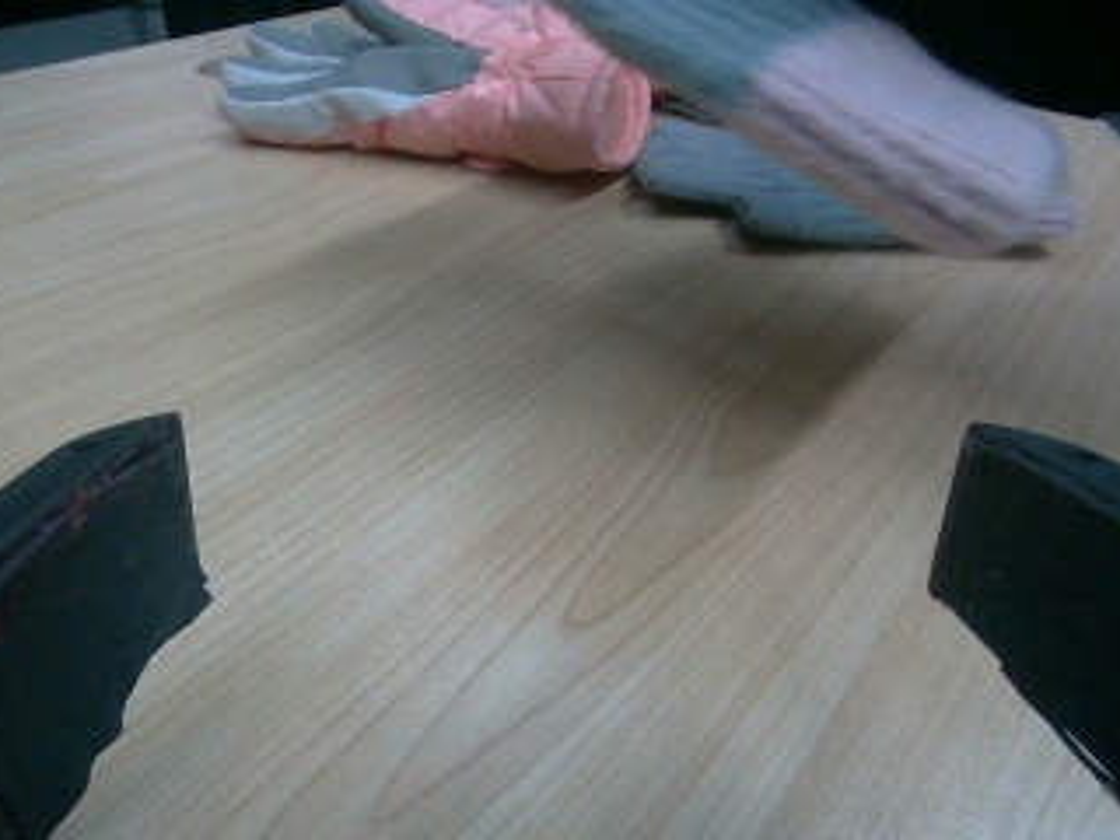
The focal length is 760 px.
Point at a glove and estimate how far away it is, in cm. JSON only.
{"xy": [537, 103], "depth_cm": 29.6}
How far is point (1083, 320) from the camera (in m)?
0.243
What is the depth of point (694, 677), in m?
0.143
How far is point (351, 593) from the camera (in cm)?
15.7
